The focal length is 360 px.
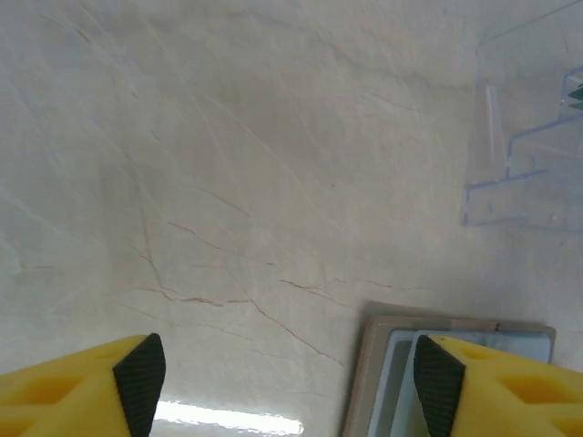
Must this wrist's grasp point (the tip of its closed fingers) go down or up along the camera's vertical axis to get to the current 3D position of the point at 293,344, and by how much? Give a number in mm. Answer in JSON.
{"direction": "down", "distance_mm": 21}

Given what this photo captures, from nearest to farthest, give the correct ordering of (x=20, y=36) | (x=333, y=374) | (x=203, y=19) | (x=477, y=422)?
(x=477, y=422), (x=20, y=36), (x=203, y=19), (x=333, y=374)

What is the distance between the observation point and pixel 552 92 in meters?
0.227

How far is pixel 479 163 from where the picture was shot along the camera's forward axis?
0.666ft

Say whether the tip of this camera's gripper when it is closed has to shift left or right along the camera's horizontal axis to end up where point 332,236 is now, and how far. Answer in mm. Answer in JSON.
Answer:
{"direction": "right", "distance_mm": 21}

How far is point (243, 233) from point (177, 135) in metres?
0.047

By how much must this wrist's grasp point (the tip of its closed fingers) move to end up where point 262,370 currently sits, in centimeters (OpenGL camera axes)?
(-1.1, -3.1, -6.3)

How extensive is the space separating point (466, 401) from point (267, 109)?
0.123 m

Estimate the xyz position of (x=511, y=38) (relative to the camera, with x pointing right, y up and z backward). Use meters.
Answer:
(0.132, 0.107, -0.208)

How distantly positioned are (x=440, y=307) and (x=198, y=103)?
0.536 ft

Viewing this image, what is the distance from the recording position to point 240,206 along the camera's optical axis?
147 millimetres

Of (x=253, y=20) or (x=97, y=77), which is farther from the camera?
(x=253, y=20)

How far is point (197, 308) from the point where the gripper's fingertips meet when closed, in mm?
62

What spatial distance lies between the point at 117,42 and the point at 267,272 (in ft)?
0.342

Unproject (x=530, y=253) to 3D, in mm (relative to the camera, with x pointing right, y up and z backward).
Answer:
(157, -22, -228)

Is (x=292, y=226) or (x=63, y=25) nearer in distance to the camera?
(x=63, y=25)

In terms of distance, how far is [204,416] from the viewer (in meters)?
0.146

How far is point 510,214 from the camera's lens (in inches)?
8.54

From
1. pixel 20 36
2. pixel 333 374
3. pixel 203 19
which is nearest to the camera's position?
pixel 20 36

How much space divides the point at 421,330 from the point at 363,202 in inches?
2.97

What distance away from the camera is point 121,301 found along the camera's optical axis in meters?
0.131

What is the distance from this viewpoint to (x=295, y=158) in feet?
0.513

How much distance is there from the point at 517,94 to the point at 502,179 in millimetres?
53

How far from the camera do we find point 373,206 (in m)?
0.175

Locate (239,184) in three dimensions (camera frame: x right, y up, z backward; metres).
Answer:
(-0.019, 0.014, -0.147)

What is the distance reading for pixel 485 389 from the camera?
2.50 inches

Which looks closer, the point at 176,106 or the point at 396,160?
the point at 176,106
